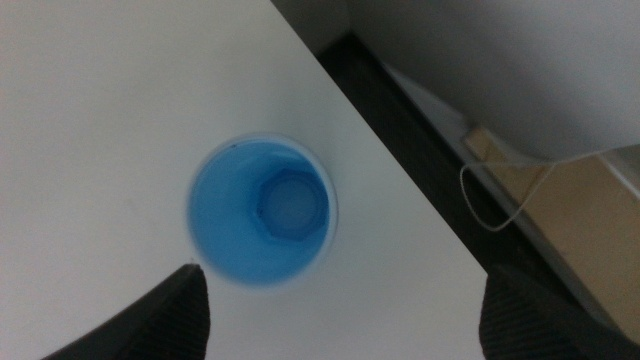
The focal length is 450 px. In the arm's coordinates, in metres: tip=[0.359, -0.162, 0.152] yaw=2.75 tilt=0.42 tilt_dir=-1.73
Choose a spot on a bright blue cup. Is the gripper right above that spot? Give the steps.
Bright blue cup: at (262, 212)
Where the gripper would land: (355, 251)
Gap right in the image ≈ -0.055 m
Gap up in the image ≈ 0.023 m
Image right, in the arm's axes = (cos(yaw), sin(yaw)) = (cos(2.75), sin(2.75)) = (-0.924, 0.382)
Image up, in the arm's axes = (-sin(yaw), cos(yaw)) = (-0.382, -0.924)
Move = gap right · image right + gap up · image up = -0.055 · (-0.924, 0.382) + 0.023 · (-0.382, -0.924) = (0.042, -0.042) m
Goal = tip + move = (0.359, -0.162) + (0.042, -0.042) = (0.401, -0.204) m
Distance to move = √(0.042² + (-0.042)²) = 0.059 m
Lined up (within 0.02 m)? 0.059 ≥ 0.02, so no
